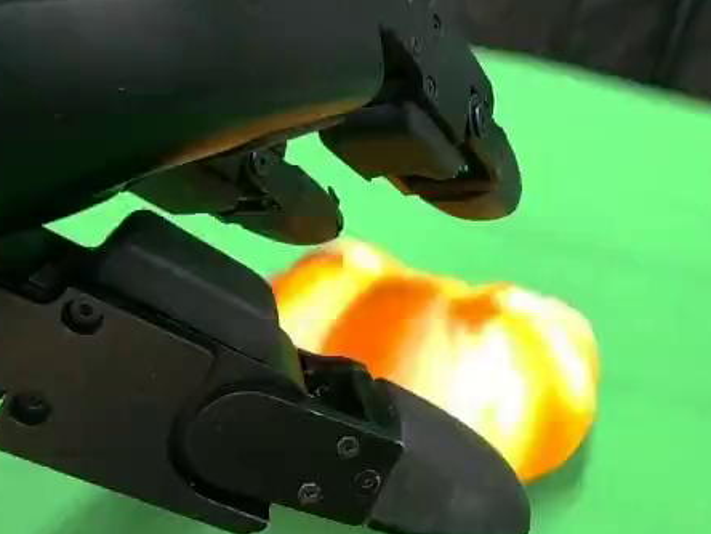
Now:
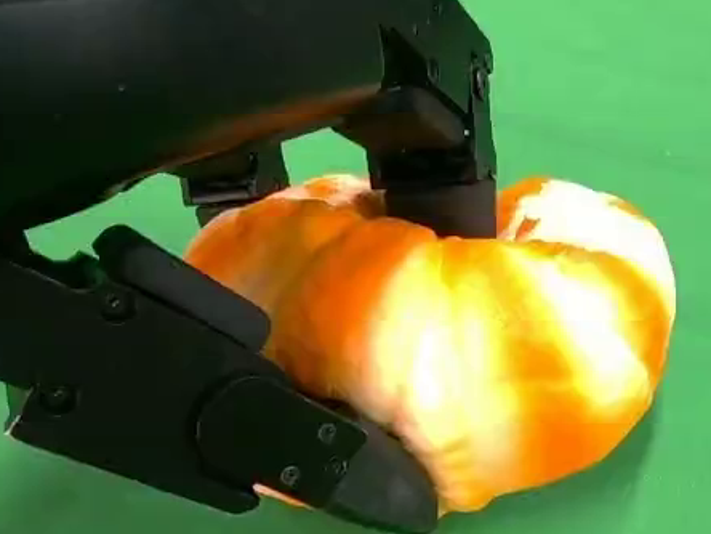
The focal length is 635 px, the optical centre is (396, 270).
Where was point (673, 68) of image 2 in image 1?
[609, 181]
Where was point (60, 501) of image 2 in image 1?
[100, 523]
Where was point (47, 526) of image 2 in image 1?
out of view
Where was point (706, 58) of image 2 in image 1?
[637, 174]
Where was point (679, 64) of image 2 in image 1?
[615, 178]
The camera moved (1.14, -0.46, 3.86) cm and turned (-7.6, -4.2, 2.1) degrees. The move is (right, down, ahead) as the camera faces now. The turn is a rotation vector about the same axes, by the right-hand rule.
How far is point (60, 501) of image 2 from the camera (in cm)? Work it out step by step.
In image 1: (100, 523)
Lens distortion: small
With the camera's turn undone = (100, 523) rotated by (7.6, 4.2, -2.1) degrees = (173, 433)
Shift in x = 173 - 60 = 113 px
Pixels from centre = 173 - 396 = -223 px
Depth = (focal length × move right - pixels from centre × move ahead) / shift = (635 × 1.14 - (-223) × 3.86) / 113 = (723.9 - (-860.78)) / 113 = 1584.68 / 113 = 14.0 cm
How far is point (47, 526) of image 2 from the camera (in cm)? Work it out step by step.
In image 1: out of view, so can't triangulate
Depth by eye ≈ 13.4 cm
